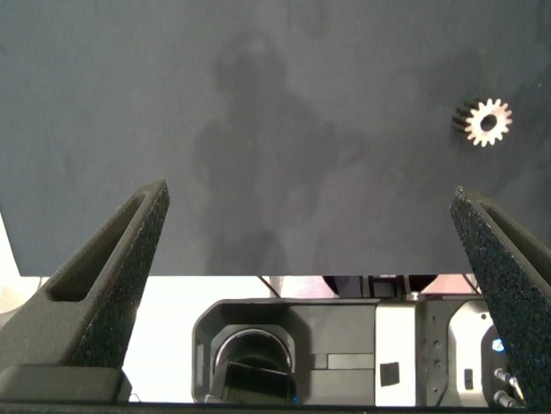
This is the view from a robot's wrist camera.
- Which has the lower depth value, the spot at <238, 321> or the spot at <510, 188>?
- The spot at <510, 188>.
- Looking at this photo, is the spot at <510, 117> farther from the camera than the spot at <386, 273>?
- No.
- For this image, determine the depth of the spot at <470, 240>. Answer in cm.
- 11.4 centimeters.
